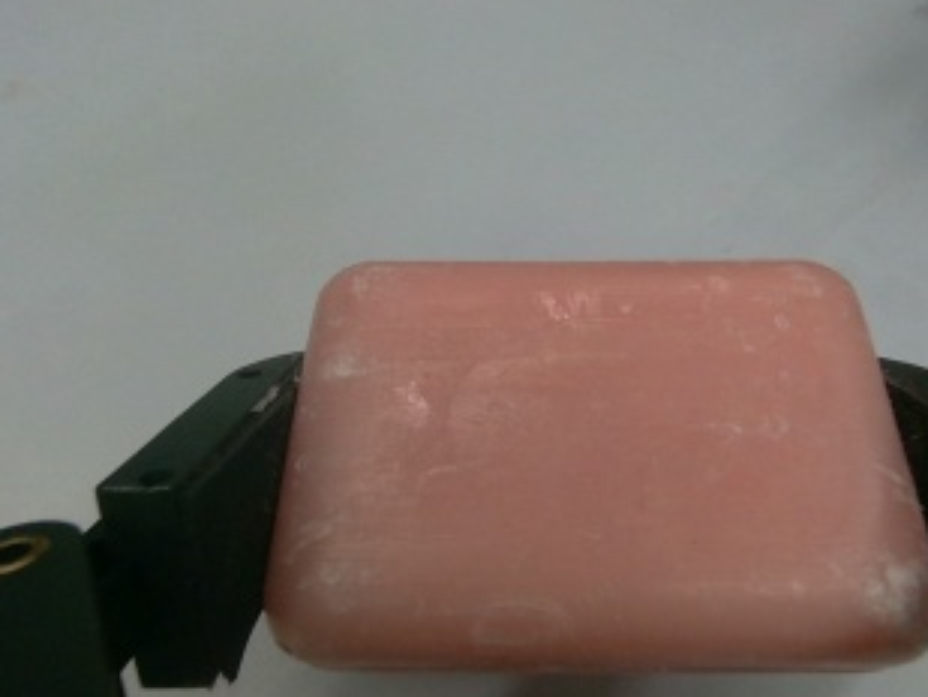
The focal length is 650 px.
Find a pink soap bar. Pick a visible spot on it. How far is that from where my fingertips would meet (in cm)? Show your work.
Where the fingertips would meet: pixel (572, 395), depth ≈ 11.4 cm
Pink soap bar: pixel (599, 491), depth ≈ 7.2 cm
Forward = object depth - fingertip depth = 7.2 - 11.4 = -4.2 cm
Right of the fingertips ≈ 0.0 cm
Down from the fingertips ≈ 0.8 cm
Straight-line distance = √(forward² + right² + down²) = √((-4.2)² + 0.0² + 0.8²) = 4.3 cm
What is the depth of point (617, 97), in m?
0.207
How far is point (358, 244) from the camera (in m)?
0.171
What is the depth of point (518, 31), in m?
0.225
